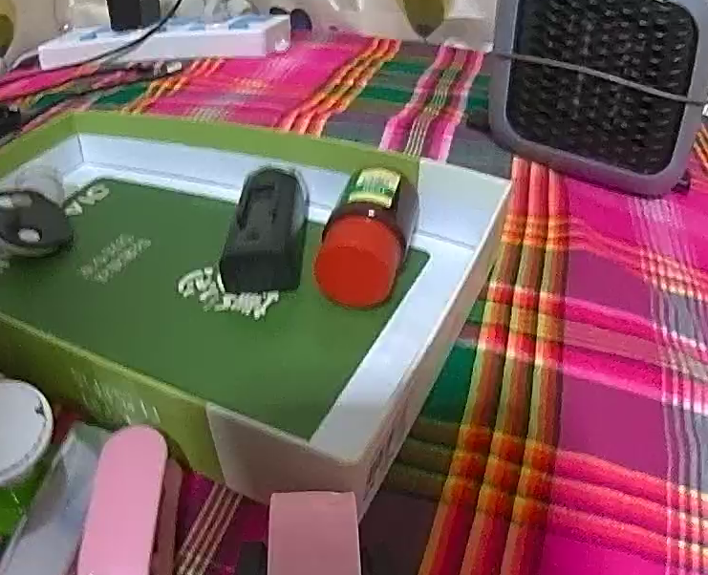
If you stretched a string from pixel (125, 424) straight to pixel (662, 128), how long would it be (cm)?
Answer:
Pixel (125, 424) and pixel (662, 128) sit about 28.3 cm from each other.
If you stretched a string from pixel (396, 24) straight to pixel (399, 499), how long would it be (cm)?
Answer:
Pixel (396, 24) and pixel (399, 499) sit about 51.1 cm from each other.
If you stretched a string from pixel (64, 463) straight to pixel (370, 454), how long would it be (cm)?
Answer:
Pixel (64, 463) and pixel (370, 454) sit about 8.6 cm from each other.
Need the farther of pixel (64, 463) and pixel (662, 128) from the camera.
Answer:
Of pixel (64, 463) and pixel (662, 128), the camera is farther from pixel (662, 128).
